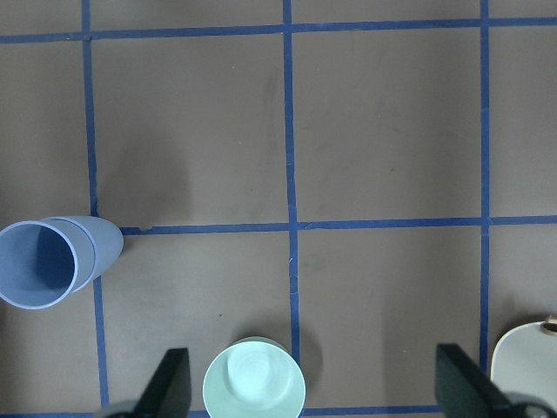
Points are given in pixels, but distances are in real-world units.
need distance the spot at pixel (x=496, y=286) to the spot at pixel (x=243, y=50)
Tell me briefly.
Looks like 42.4cm.
How far apart, point to point, are the spot at pixel (x=184, y=254) and the spot at pixel (x=347, y=373)? Tell me briefly.
I get 25.5cm.
what is distance of the spot at pixel (x=347, y=373) to the camera
Tell me briefly.
That's 51.3cm.
How far does the camera sit from the spot at pixel (x=151, y=125)? Tell me briefly.
I'd say 49.1cm.
